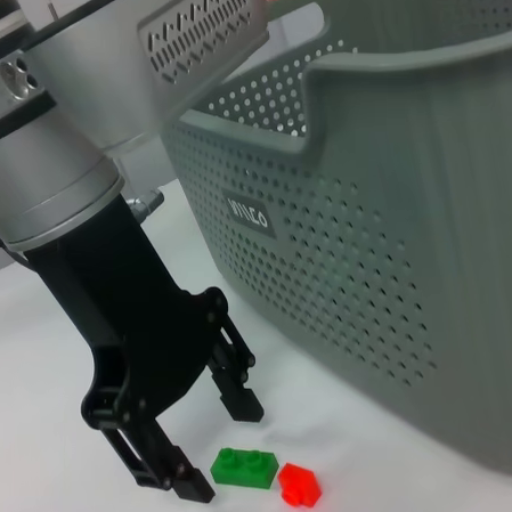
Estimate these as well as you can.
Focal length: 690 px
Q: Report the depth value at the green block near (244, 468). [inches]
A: Approximately 13.8 inches.
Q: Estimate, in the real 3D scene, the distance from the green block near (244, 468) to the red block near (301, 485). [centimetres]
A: Around 3.6 centimetres.
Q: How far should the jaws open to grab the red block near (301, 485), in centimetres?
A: 1.9 centimetres
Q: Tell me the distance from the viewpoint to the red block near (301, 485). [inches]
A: 12.8 inches.
